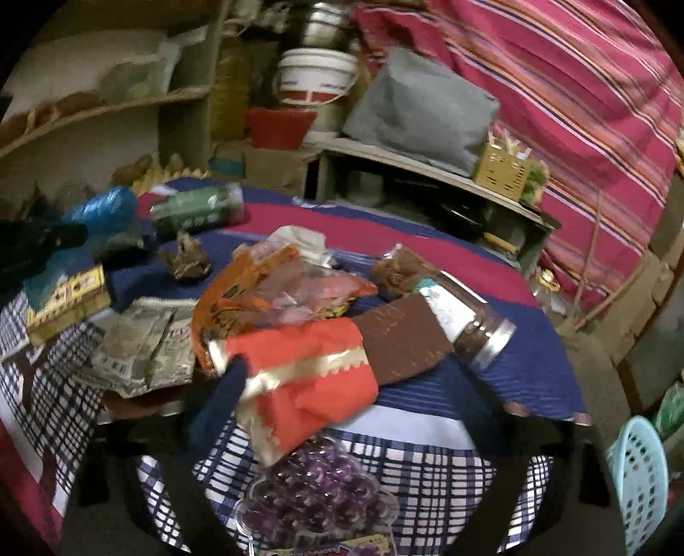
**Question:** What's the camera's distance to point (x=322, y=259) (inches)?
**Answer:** Around 11 in.

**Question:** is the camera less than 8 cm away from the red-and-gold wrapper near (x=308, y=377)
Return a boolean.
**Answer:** False

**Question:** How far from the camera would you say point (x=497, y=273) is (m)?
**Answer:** I'd say 0.34 m.

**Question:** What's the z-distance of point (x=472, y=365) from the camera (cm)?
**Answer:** Close to 19 cm.

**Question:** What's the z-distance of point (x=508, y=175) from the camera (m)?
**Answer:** Somewhere near 0.61 m.

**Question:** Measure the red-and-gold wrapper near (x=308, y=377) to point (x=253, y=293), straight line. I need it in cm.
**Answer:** approx 7 cm

